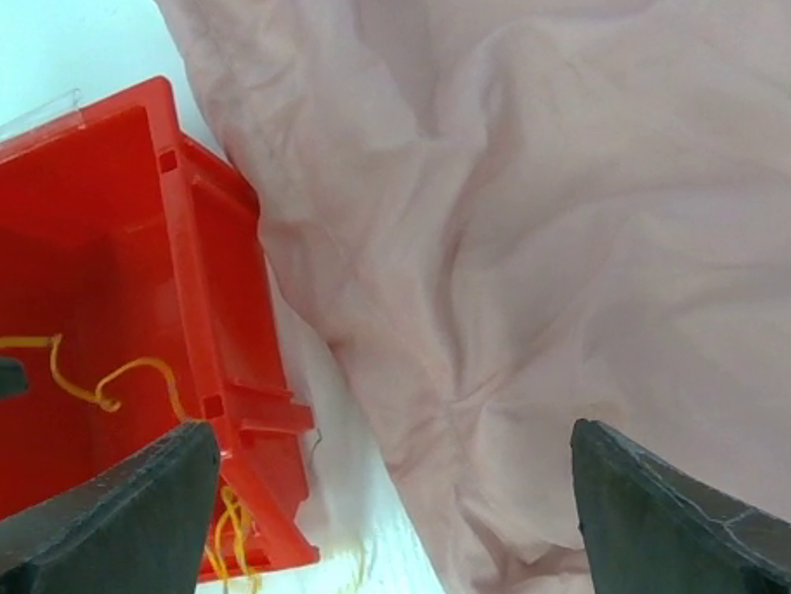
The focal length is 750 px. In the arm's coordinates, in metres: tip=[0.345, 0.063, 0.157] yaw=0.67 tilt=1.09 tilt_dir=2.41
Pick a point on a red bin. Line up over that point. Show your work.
Red bin: at (85, 226)
Going straight down, the gripper lands at: (493, 454)
Offset right in the image ≈ -0.188 m
Offset up in the image ≈ 0.106 m
Image right, in the arm's axes = (cos(yaw), sin(yaw)) = (cos(0.67), sin(0.67)) = (0.784, 0.621)
Image up, in the arm's axes = (-sin(yaw), cos(yaw)) = (-0.621, 0.784)
Move = offset right * image right + offset up * image up = -0.188 * (0.784, 0.621) + 0.106 * (-0.621, 0.784) = (-0.213, -0.034) m
Target = tip + move = (0.345, 0.063) + (-0.213, -0.034) = (0.132, 0.029) m
Distance to move = sqrt((-0.213)^2 + (-0.034)^2) = 0.216 m
Already lined up (within 0.02 m)? 0.216 >= 0.02, so no
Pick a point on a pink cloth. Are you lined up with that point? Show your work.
Pink cloth: at (694, 181)
Going straight down, the gripper lands at: (493, 454)
Offset right in the image ≈ 0.070 m
Offset up in the image ≈ 0.094 m
Image right, in the arm's axes = (cos(yaw), sin(yaw)) = (cos(0.67), sin(0.67)) = (0.784, 0.621)
Image up, in the arm's axes = (-sin(yaw), cos(yaw)) = (-0.621, 0.784)
Move = offset right * image right + offset up * image up = 0.070 * (0.784, 0.621) + 0.094 * (-0.621, 0.784) = (-0.003, 0.117) m
Target = tip + move = (0.345, 0.063) + (-0.003, 0.117) = (0.342, 0.180) m
Distance to move = sqrt((-0.003)^2 + 0.117^2) = 0.117 m
Lined up (within 0.02 m)? 0.117 >= 0.02, so no
